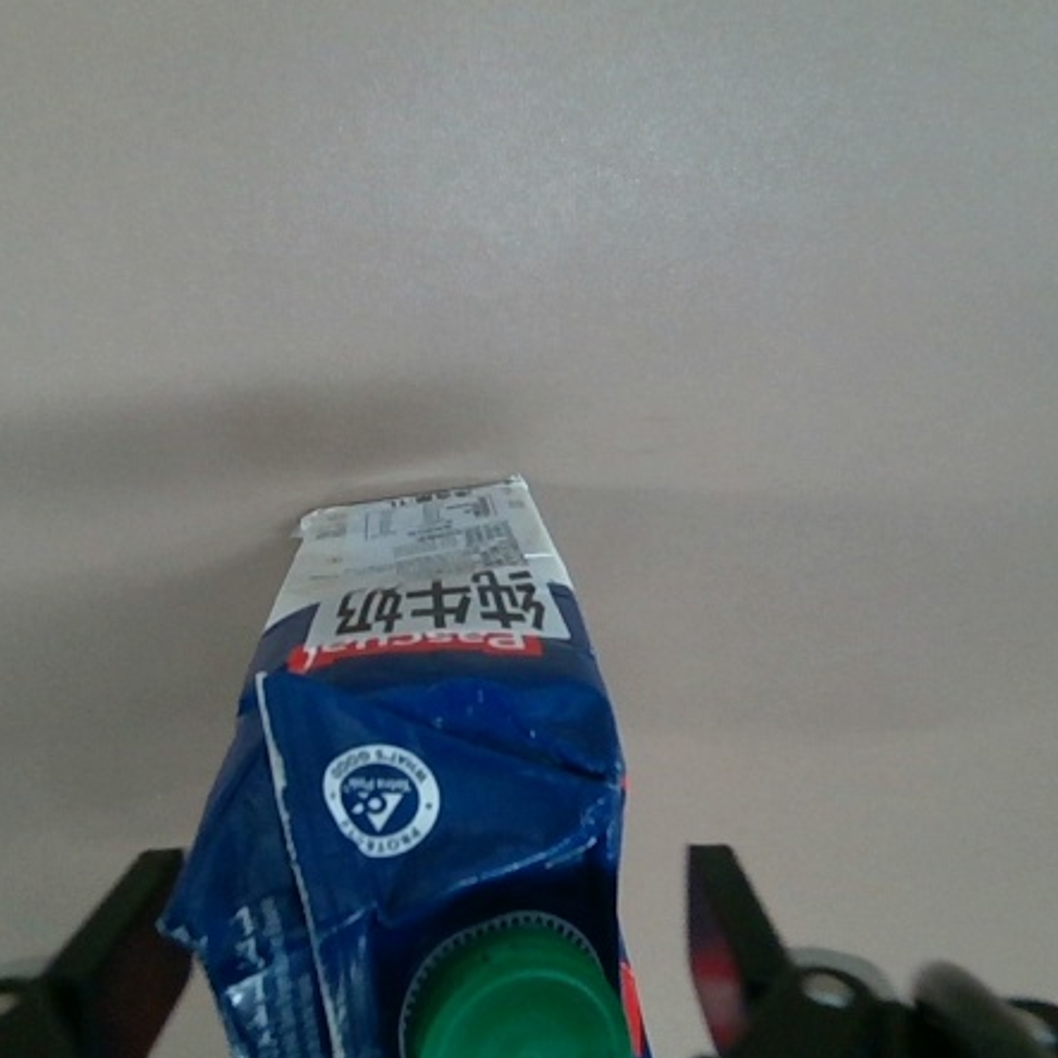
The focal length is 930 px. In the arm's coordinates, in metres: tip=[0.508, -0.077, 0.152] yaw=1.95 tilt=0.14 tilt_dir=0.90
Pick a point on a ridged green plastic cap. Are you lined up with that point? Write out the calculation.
Ridged green plastic cap: at (517, 1028)
Where the gripper would land: (436, 867)
Offset right in the image ≈ 0.011 m
Offset up in the image ≈ 0.002 m
Image right, in the arm's axes = (cos(yaw), sin(yaw)) = (cos(1.95), sin(1.95)) = (-0.370, 0.929)
Image up, in the arm's axes = (-sin(yaw), cos(yaw)) = (-0.929, -0.370)
Move = offset right × image right + offset up × image up = 0.011 × (-0.370, 0.929) + 0.002 × (-0.929, -0.370) = (-0.006, 0.009) m
Goal = tip + move = (0.508, -0.077) + (-0.006, 0.009) = (0.502, -0.068) m
Distance to move = √((-0.006)² + 0.009²) = 0.011 m
Lined up (within 0.02 m)? 0.011 < 0.02, so yes
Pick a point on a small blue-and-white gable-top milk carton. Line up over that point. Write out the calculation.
Small blue-and-white gable-top milk carton: at (431, 770)
Where the gripper would land: (436, 867)
Offset right in the image ≈ 0.000 m
Offset up in the image ≈ 0.027 m
Image right, in the arm's axes = (cos(yaw), sin(yaw)) = (cos(1.95), sin(1.95)) = (-0.370, 0.929)
Image up, in the arm's axes = (-sin(yaw), cos(yaw)) = (-0.929, -0.370)
Move = offset right × image right + offset up × image up = 0.000 × (-0.370, 0.929) + 0.027 × (-0.929, -0.370) = (-0.025, -0.010) m
Goal = tip + move = (0.508, -0.077) + (-0.025, -0.010) = (0.483, -0.087) m
Distance to move = √((-0.025)² + (-0.010)²) = 0.027 m
Already lined up (within 0.02 m)? 0.027 ≥ 0.02, so no
